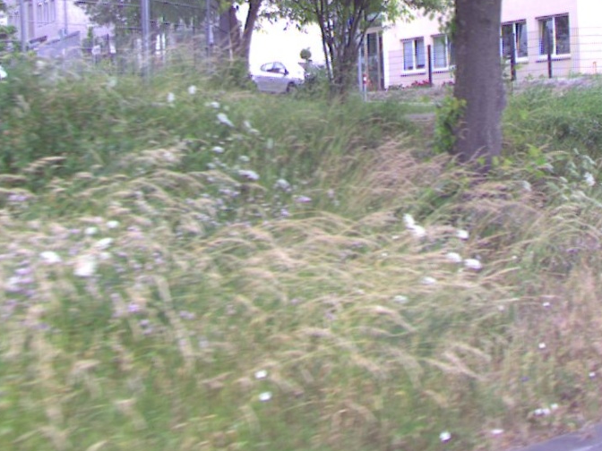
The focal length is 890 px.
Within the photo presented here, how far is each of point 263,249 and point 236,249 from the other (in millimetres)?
232

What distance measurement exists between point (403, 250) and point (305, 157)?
192 centimetres

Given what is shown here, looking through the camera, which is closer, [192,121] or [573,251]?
[573,251]

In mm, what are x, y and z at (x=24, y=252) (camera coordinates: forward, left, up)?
(5286, 1595, -142)

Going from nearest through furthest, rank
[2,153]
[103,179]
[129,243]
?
[129,243] → [103,179] → [2,153]

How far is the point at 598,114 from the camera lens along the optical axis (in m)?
11.2

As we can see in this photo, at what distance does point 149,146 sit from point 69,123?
1.45 metres

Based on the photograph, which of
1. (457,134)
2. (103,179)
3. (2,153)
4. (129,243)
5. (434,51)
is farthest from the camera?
(434,51)

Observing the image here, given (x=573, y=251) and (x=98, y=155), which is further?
(x=573, y=251)

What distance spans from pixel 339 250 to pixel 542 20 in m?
24.2

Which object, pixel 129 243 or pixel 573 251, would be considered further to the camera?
pixel 573 251

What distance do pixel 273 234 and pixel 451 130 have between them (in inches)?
84.9

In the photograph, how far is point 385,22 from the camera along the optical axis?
65.6 ft

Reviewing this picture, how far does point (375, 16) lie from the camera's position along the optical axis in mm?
20004

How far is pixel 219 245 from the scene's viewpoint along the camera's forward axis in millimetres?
6208

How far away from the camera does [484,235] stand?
20.3 ft

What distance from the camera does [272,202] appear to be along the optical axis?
712 centimetres

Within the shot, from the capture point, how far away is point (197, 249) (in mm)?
6226

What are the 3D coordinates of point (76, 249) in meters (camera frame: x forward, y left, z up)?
(5.70, 1.40, -0.13)

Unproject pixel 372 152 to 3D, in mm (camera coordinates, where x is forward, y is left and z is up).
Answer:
(8882, -716, 709)

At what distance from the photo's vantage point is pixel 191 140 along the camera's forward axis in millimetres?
7526

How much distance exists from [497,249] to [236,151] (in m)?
2.58

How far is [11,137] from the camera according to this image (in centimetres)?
694
